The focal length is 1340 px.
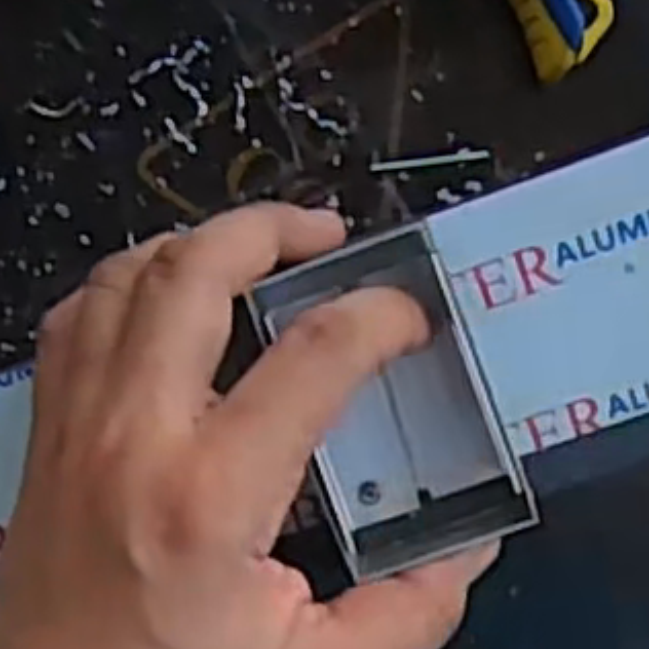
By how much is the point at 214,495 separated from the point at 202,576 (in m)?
0.02

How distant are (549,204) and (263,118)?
0.342 ft

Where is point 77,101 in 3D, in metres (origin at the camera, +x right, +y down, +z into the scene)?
(-0.073, -0.066, 0.397)

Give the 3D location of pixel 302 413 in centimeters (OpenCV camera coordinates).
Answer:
(-0.5, 1.9, 28.6)

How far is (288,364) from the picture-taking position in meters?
0.29

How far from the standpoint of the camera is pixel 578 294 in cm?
33.0

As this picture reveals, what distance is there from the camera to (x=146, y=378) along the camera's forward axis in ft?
0.95

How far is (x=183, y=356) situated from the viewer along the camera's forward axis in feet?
0.96

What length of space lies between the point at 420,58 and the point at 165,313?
14.0 cm

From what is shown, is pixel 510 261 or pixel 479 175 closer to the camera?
pixel 510 261

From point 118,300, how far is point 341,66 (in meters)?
0.13

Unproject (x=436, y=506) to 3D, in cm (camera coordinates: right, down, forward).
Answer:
(2.8, 4.5, 33.4)

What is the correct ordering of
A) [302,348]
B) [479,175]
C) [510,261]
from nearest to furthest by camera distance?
[302,348], [510,261], [479,175]

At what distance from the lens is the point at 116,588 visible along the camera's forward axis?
28.0cm

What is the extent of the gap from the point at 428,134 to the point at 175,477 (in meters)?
0.16

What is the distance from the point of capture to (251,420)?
11.14 inches

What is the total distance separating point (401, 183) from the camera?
0.40m

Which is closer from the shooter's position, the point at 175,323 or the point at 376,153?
the point at 175,323

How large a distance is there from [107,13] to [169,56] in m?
0.02

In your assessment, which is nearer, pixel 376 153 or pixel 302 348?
pixel 302 348

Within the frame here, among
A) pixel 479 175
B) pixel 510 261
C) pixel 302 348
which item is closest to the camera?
pixel 302 348

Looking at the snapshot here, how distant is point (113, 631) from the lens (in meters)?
0.28

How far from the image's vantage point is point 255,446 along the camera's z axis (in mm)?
281
